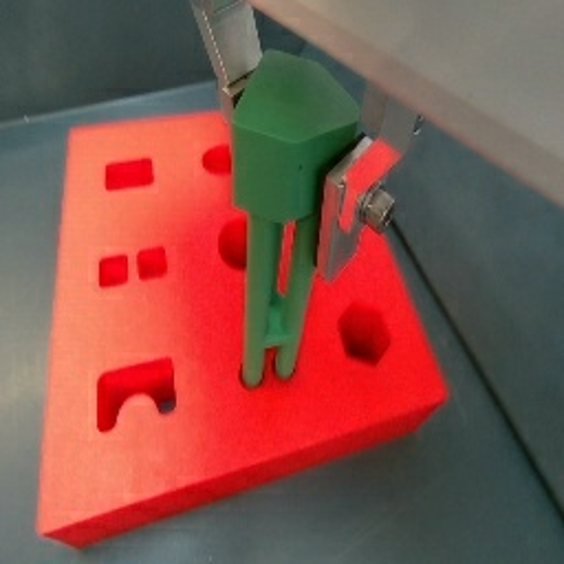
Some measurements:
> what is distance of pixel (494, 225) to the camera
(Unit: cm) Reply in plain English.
About 27.8 centimeters.
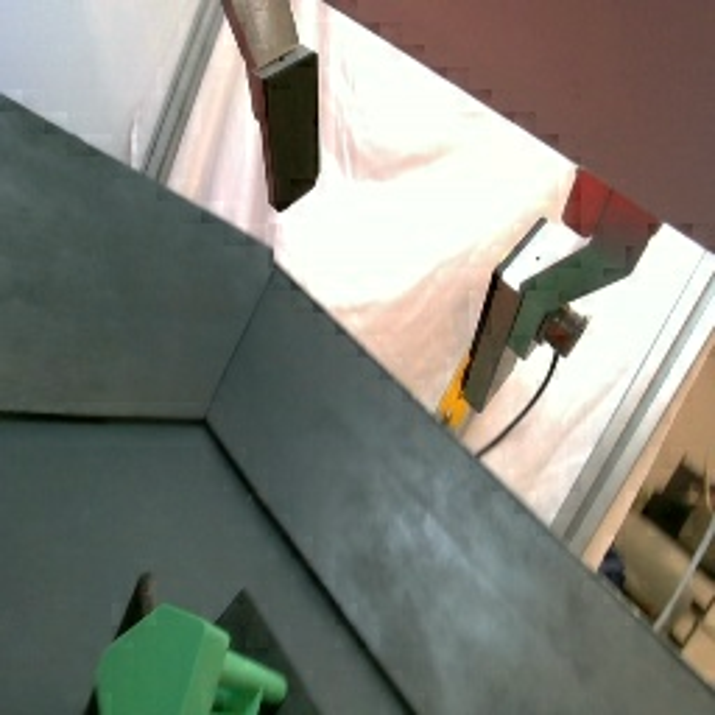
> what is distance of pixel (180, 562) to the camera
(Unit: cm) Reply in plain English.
About 35.2 centimeters.
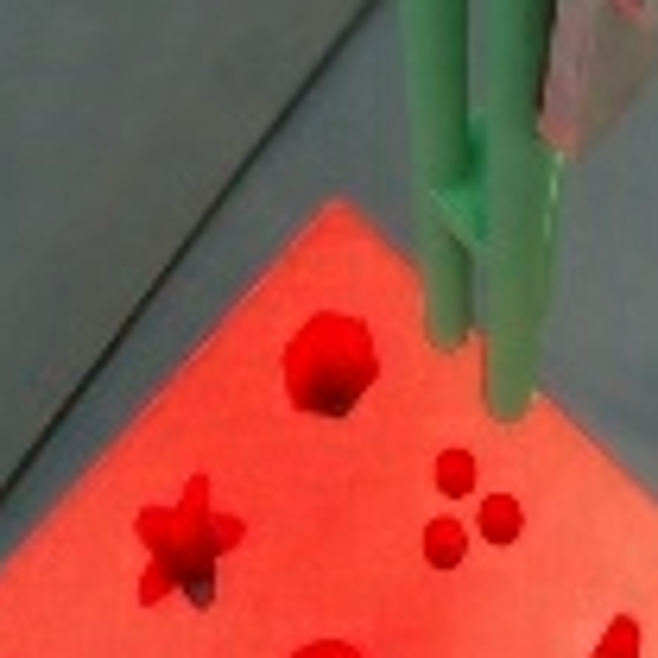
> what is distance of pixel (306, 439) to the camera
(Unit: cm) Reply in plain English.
About 36.4 centimeters.
